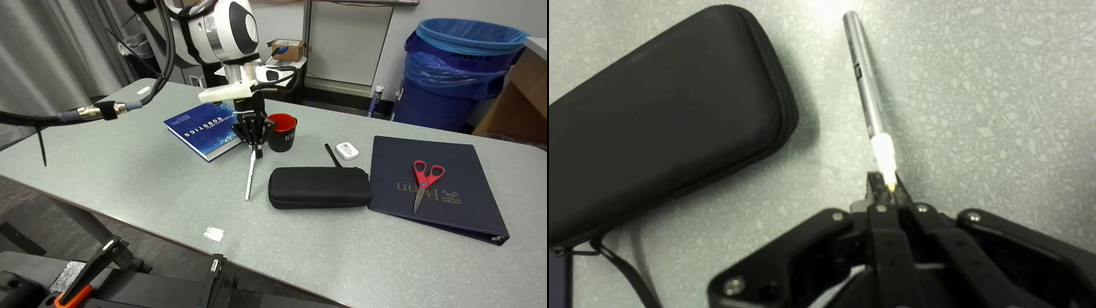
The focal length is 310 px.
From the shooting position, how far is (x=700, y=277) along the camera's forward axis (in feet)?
0.80

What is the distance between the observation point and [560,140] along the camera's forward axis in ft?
0.71

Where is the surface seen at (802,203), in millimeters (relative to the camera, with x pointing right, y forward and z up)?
(-16, 221, -34)

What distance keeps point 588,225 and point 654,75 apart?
0.388 feet

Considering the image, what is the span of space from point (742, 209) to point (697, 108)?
85mm

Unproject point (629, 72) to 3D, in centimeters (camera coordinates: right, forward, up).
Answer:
(-12.3, 19.8, 5.2)

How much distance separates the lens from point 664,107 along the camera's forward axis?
19.1 cm

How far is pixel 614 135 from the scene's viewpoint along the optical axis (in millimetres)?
202

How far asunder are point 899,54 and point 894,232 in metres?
0.14

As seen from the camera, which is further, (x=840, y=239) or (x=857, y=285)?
(x=840, y=239)

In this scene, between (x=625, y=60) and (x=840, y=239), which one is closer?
(x=840, y=239)

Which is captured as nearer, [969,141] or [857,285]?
[857,285]

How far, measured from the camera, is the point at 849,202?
21.1 cm

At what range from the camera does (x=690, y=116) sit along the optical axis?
0.19 m

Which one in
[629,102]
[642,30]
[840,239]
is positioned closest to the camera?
[840,239]

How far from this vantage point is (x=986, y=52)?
0.619 feet

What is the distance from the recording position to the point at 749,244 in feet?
0.76

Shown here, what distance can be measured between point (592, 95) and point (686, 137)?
0.08 metres

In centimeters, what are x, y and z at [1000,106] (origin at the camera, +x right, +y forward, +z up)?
(10.4, 18.5, 2.9)

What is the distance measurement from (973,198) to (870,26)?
129 millimetres

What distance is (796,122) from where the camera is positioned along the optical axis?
0.670 ft

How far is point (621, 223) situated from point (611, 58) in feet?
0.50

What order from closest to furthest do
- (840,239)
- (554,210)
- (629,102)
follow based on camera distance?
(840,239)
(629,102)
(554,210)
